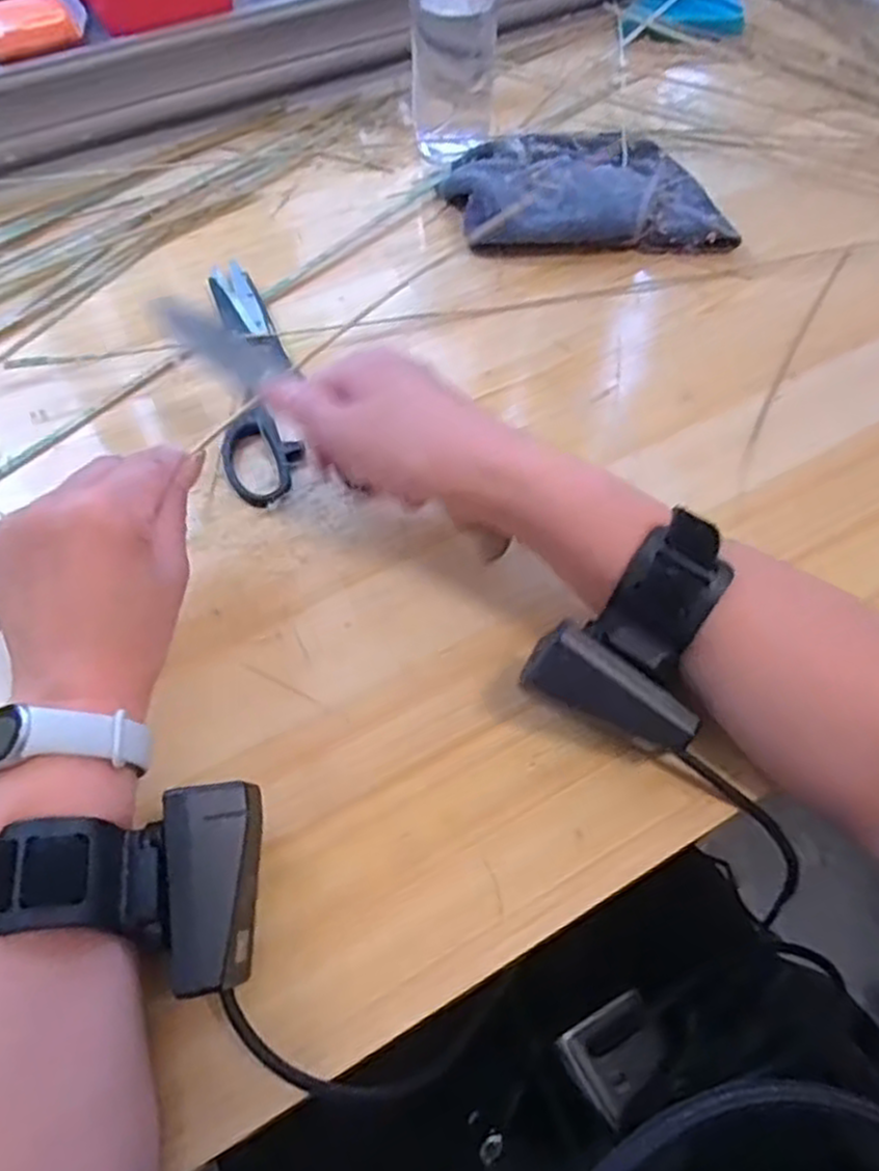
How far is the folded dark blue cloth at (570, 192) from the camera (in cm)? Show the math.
Edges: (437, 192), (710, 198)
True size: about 18.7 cm
Apparent size = sqrt((710 - 437)^2 + (198 - 192)^2) = 273 px
Focal length: about 810 px
Distance from the camera = focal length * true size / apparent size = 810 * 18.7 / 273 = 55.5 cm
